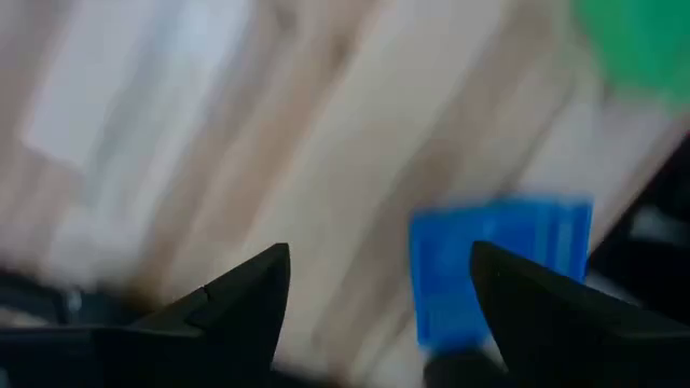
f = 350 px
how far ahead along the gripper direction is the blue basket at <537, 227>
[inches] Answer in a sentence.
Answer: Only counting the approach direction, the blue basket at <537, 227> is forward of the fingertip plane by 7.8 in.
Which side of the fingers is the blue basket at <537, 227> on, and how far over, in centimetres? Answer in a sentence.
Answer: The sideways correction needed to align the end effector with the blue basket at <537, 227> is 16.4 cm to the right.
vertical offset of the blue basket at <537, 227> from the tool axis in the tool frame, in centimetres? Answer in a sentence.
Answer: The up/down offset of the blue basket at <537, 227> from the tool axis, in the gripper's own frame, is 8.1 cm down.
